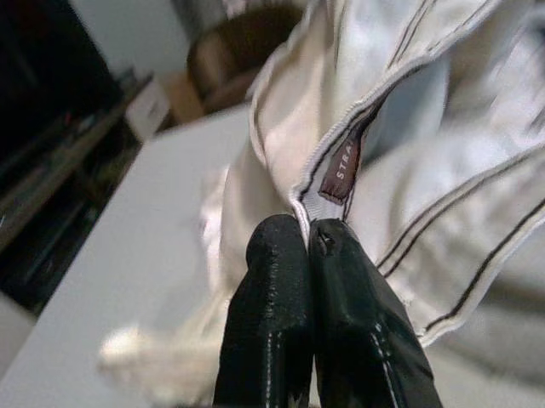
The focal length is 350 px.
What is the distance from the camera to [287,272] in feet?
0.225

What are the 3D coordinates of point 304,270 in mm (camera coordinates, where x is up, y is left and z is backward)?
(-13, -7, -72)

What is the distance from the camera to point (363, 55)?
13.0 centimetres

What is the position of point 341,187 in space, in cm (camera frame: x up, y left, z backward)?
(0.6, -2.2, -11.2)

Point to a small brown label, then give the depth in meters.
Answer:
(341, 168), 0.111 meters

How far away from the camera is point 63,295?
423 millimetres

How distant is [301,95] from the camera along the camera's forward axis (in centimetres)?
15.1

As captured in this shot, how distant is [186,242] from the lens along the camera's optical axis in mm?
420

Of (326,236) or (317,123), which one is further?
(317,123)

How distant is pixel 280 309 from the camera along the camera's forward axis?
0.061 meters

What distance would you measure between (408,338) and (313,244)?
28 mm

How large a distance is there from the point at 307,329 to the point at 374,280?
0.056 feet

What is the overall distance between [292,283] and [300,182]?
0.043 meters

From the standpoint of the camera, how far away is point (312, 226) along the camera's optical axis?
86 mm

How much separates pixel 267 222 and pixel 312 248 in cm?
1.4

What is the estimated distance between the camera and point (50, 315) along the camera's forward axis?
402 mm
